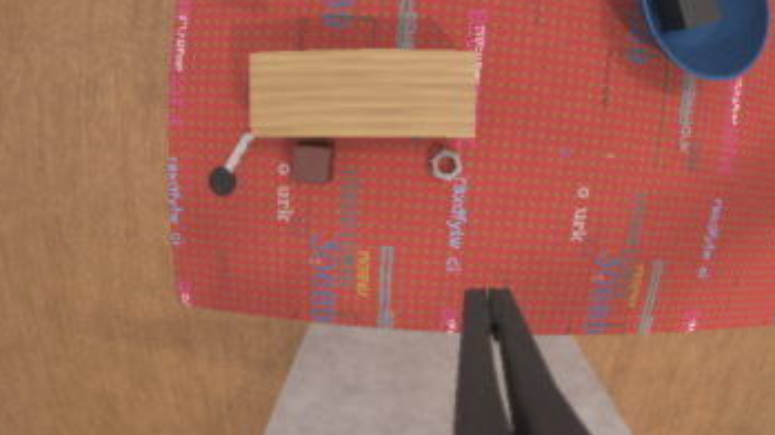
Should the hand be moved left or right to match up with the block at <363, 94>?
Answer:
Left, as far as I can tell.
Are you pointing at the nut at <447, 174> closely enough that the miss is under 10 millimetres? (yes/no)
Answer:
No
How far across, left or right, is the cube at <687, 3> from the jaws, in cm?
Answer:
Something like 15.9 centimetres to the right.
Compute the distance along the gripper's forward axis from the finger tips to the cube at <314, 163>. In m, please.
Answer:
0.181 metres or so.
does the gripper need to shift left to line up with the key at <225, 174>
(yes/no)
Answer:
Yes
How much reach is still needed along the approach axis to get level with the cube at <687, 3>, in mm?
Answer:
I'd say 191 millimetres.
